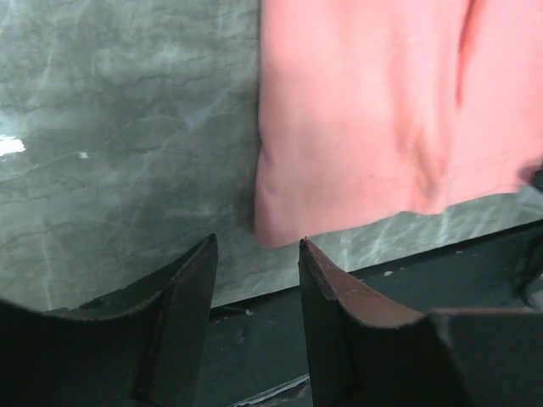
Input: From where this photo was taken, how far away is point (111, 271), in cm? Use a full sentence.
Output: The distance from the camera to point (111, 271) is 13cm.
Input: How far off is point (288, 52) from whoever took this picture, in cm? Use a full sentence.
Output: Point (288, 52) sits 13cm from the camera.
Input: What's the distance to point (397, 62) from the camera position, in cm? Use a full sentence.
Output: The distance between the camera and point (397, 62) comes out to 16cm.
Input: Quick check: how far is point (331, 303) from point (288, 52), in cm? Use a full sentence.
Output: Measured in 3D, the distance from point (331, 303) to point (288, 52) is 10cm.
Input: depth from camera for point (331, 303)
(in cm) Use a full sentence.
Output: Measured from the camera, point (331, 303) is 8cm away.
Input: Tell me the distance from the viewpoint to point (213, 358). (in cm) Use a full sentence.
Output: From the lens, point (213, 358) is about 17cm away.
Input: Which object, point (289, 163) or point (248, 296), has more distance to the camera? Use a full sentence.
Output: Comparing how far point (289, 163) and point (248, 296) are from the camera, the farther is point (248, 296).
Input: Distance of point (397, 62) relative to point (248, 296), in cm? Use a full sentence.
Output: The real-world distance between point (248, 296) and point (397, 62) is approximately 14cm.
